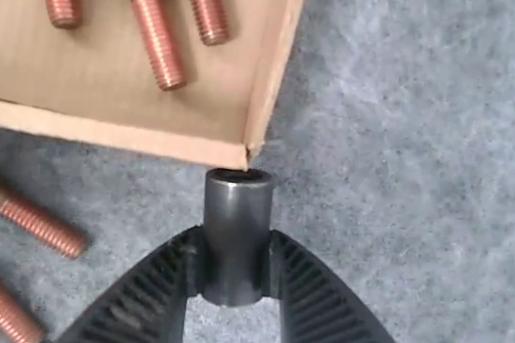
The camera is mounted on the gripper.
The estimated length of the black sleeve is 3.7 centimetres.
The black sleeve has a width of 1.7 centimetres.
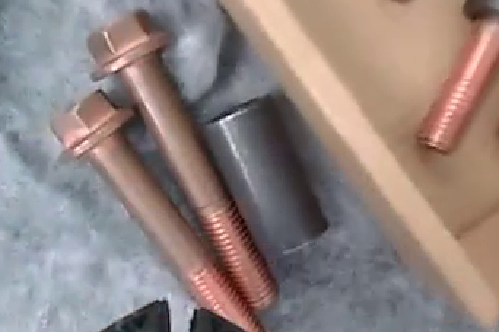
The estimated length of the sleeve is 3.6 centimetres.
The sleeve has a width of 1.8 centimetres.
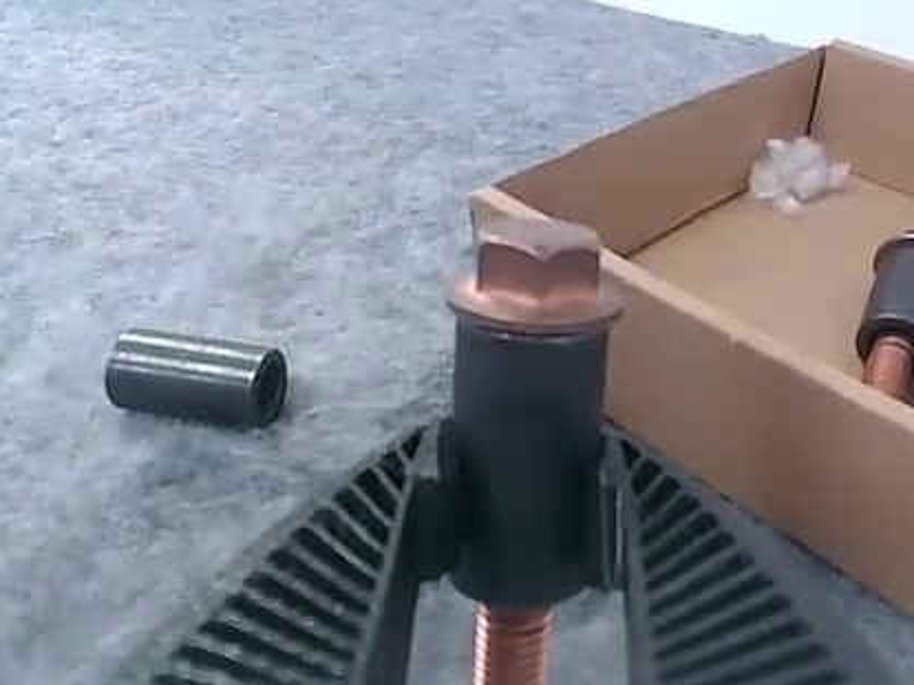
The estimated length of the loose black sleeve is 3.5 centimetres.
The loose black sleeve has a width of 1.8 centimetres.
